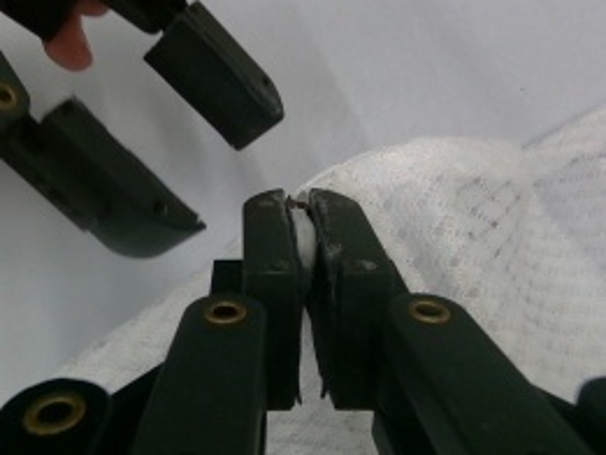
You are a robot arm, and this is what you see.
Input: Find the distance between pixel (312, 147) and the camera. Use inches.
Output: 7.4 inches
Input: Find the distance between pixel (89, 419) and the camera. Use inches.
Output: 2.1 inches
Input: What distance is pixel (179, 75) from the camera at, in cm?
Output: 14.2 centimetres
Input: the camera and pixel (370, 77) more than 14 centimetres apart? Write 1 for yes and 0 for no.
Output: 1
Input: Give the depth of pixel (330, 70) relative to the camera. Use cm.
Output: 20.5 centimetres
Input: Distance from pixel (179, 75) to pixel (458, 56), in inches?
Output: 4.4 inches
